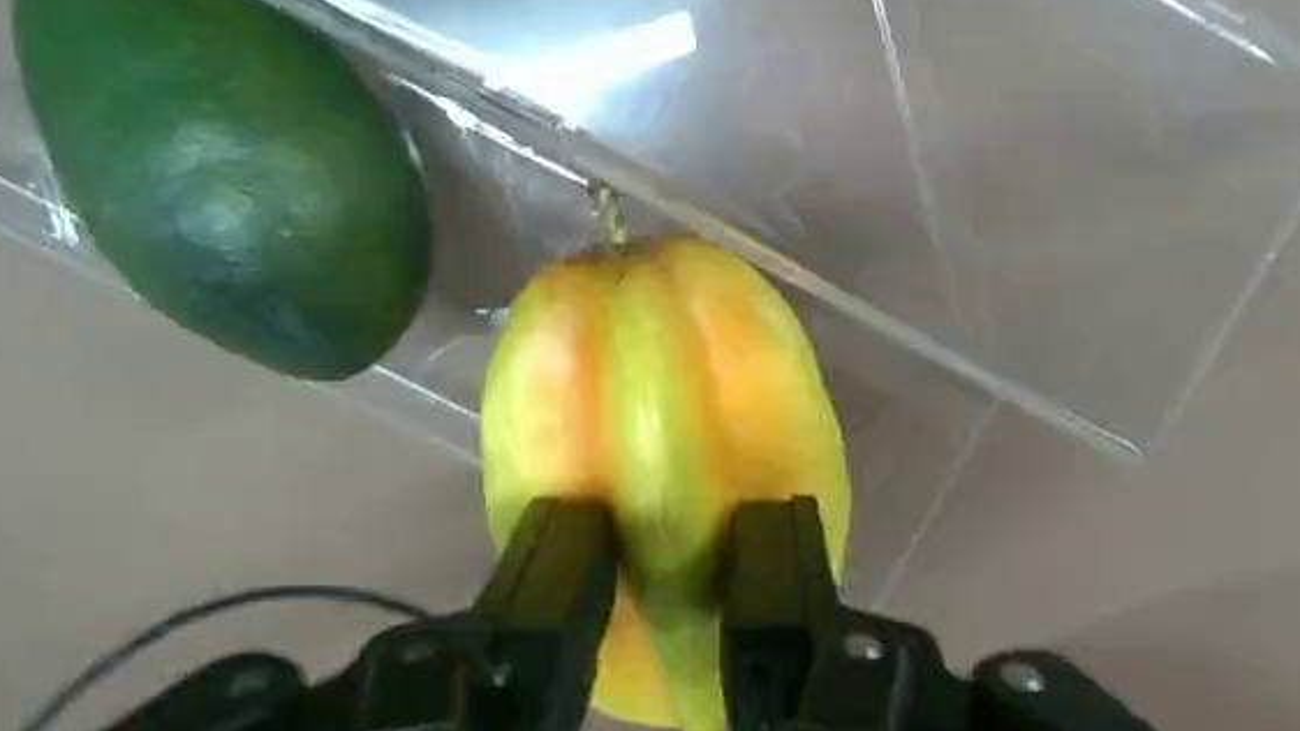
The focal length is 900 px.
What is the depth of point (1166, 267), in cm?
25.5
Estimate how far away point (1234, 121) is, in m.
0.251
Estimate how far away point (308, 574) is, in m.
0.249
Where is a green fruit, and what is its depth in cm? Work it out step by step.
Location: (227, 160)
Edges: (16, 49), (426, 277)
Size in pixels = √((426 - 16)² + (277 - 49)²) = 469 px
Actual size ≈ 8.3 cm
Depth = focal length · actual size / size in pixels = 900 · 8.3 / 469 = 15.9 cm
